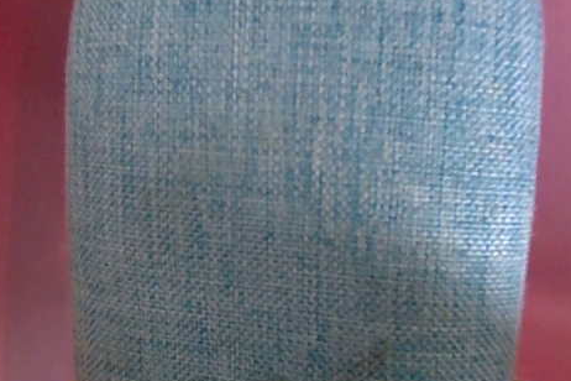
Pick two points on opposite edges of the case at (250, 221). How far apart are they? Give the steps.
Actual size ≈ 6.0 cm
Edge pixels: (71, 221), (530, 221)
Apparent size = 530 - 71 = 459 px
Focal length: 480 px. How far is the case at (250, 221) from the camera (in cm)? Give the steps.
Distance = focal length × actual size / apparent size = 480 × 6.0 / 459 = 6.3 cm
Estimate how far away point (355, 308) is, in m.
0.057
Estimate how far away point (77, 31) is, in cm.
6.3
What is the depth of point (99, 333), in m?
0.064
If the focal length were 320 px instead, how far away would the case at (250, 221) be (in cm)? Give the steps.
Distance = focal length × actual size / apparent size = 320 × 6.0 / 459 = 4.2 cm
